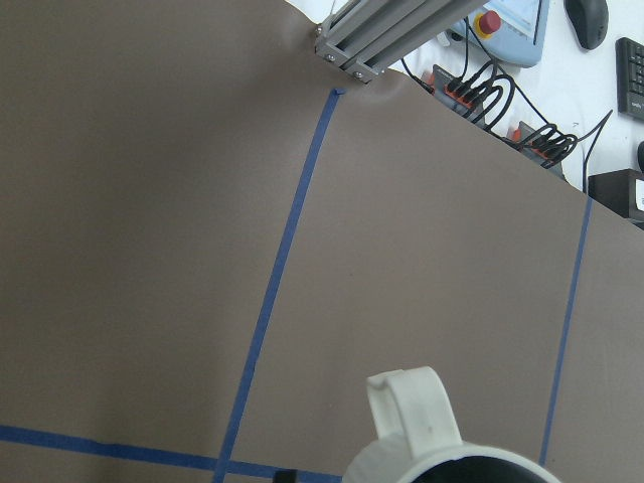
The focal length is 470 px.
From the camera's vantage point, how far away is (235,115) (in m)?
0.405

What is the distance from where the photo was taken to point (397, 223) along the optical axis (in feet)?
1.573

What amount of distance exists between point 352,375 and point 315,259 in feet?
0.385

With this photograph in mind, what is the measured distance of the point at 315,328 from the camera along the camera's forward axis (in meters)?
0.429

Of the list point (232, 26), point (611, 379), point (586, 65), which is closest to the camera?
point (232, 26)

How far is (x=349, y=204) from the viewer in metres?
0.454

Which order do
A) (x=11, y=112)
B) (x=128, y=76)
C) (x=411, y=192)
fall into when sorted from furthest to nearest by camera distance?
(x=411, y=192) → (x=128, y=76) → (x=11, y=112)

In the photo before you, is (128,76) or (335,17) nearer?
(128,76)

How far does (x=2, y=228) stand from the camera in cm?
32.2

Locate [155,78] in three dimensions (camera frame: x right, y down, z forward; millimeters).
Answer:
(-134, -133, 376)

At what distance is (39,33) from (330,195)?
0.261 m

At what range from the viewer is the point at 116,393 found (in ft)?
1.146

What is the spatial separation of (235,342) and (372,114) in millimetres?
259

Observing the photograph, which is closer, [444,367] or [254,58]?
[254,58]

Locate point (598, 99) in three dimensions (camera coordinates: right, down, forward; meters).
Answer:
(0.490, -0.258, 0.829)

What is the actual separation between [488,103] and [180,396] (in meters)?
0.563

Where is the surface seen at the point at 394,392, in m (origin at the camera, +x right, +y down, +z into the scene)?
(0.035, 0.073, 0.230)

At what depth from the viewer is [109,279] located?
35.2 cm

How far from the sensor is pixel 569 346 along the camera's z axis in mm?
595

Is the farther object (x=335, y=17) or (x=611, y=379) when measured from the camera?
(x=611, y=379)

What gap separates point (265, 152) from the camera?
1.363 ft

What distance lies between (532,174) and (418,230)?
198 mm

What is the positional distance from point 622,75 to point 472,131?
52.7 cm
